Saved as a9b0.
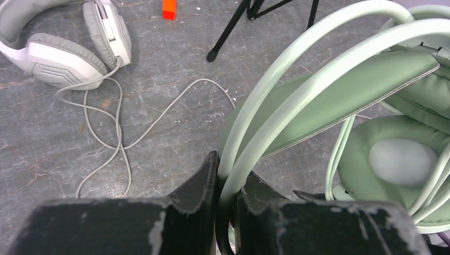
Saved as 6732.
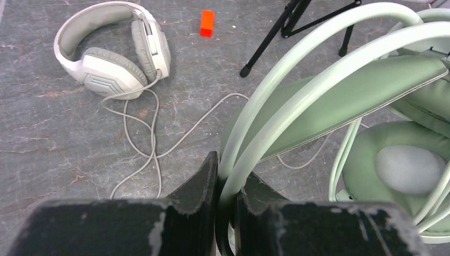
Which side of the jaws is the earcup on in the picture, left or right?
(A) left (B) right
A
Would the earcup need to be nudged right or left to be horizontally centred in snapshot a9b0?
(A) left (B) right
B
